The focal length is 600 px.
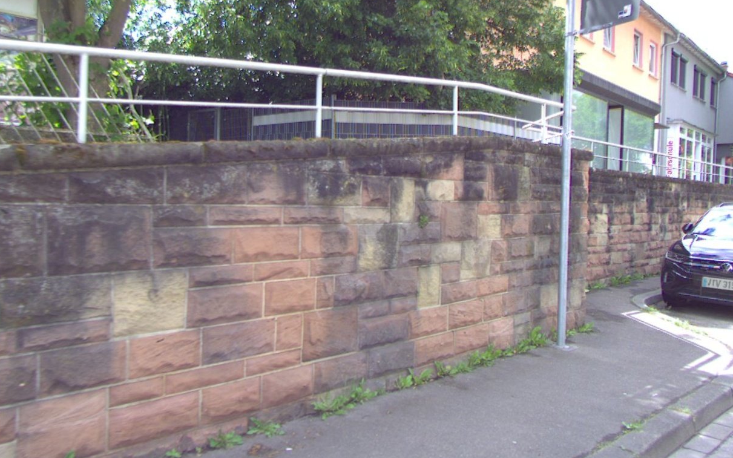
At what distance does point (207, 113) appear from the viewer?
14091mm

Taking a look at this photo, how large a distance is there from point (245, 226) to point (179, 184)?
1.58 ft

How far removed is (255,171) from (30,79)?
2.81m

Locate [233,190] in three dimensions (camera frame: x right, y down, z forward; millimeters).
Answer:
(-717, -199, 3179)

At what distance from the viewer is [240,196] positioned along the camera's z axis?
325 centimetres

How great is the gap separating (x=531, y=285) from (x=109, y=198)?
4131 millimetres

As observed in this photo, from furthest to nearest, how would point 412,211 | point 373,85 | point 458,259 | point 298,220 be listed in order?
point 373,85
point 458,259
point 412,211
point 298,220

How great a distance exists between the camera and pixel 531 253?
5744 millimetres

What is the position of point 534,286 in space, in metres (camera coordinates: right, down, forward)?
(1.53, 0.50, 5.78)

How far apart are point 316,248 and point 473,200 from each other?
1775 millimetres

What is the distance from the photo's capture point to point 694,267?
892cm

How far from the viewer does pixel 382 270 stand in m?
4.17

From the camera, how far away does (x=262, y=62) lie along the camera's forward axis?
11.5ft

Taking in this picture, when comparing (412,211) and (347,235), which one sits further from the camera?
(412,211)

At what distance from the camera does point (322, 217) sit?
373 centimetres

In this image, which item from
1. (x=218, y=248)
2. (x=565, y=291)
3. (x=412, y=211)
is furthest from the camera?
(x=565, y=291)

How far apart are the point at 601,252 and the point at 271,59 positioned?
7883 millimetres

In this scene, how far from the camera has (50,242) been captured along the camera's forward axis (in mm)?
2486

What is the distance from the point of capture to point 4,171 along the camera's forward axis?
2373 mm

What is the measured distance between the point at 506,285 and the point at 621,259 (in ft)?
20.2

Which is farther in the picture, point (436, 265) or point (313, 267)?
point (436, 265)

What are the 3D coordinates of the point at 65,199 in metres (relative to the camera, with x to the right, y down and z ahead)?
(-1.34, -0.12, 2.54)
